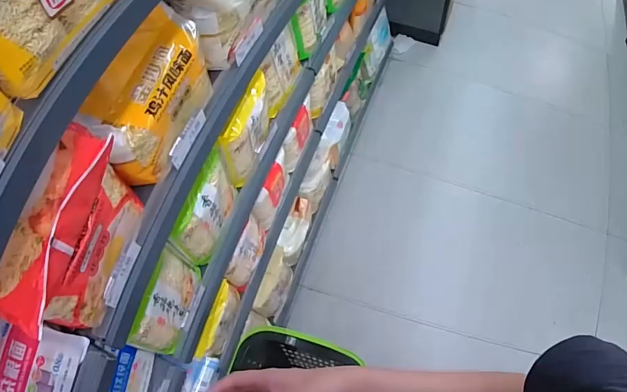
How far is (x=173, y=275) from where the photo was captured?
778 mm

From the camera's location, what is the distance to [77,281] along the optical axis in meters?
0.484

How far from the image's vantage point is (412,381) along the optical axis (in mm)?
410

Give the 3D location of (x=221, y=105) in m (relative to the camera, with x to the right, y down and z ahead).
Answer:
(-0.161, -0.154, 0.715)

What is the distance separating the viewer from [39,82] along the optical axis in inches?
13.58

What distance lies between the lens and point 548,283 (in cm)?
170.4

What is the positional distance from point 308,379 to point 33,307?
12.58 inches

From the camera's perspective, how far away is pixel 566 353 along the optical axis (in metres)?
0.297

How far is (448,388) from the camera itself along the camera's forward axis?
401 millimetres

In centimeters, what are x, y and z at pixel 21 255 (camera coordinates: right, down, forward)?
(-31.6, 5.8, 37.6)

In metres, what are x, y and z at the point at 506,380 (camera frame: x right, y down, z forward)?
(0.199, 0.197, 0.388)

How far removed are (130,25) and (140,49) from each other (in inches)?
6.29

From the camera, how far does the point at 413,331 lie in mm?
1618

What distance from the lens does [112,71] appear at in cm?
54.6
